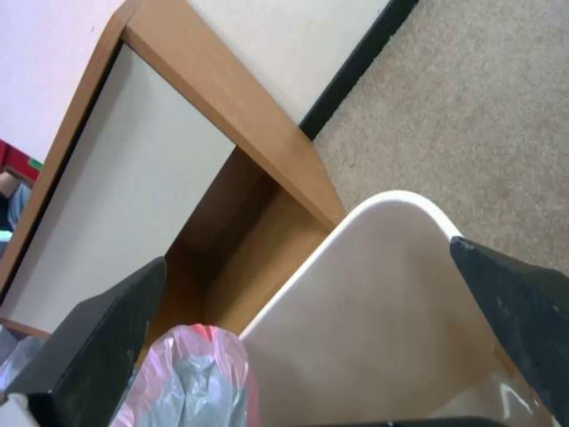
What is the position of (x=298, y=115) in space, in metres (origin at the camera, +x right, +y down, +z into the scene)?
(0.034, -0.193, 0.749)

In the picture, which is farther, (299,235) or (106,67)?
(299,235)

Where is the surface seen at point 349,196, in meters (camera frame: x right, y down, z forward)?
(0.137, -0.030, 0.617)

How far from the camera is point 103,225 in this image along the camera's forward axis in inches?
15.08

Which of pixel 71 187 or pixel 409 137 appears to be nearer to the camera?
pixel 71 187

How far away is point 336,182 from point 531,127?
0.347 meters

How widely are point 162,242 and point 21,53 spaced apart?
43.7 cm

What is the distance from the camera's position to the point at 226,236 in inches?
30.81

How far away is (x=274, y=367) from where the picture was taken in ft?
0.902

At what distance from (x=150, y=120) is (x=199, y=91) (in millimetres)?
62

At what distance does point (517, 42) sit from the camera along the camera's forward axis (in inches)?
18.63

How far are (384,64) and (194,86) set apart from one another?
513 mm

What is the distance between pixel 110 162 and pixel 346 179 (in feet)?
1.504

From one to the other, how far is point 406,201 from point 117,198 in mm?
355

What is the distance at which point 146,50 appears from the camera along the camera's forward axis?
11.98 inches

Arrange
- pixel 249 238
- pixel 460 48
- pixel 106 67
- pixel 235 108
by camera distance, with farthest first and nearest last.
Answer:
pixel 249 238 > pixel 460 48 > pixel 235 108 > pixel 106 67

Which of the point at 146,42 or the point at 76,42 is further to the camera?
the point at 76,42

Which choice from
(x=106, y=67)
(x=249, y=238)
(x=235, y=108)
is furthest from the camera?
(x=249, y=238)

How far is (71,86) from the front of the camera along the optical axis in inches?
23.35

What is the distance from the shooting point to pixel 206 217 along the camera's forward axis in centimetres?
78.4

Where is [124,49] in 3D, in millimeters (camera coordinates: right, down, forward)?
(-167, -129, 297)

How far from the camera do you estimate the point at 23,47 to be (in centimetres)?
54.3

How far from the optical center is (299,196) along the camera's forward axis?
0.442m
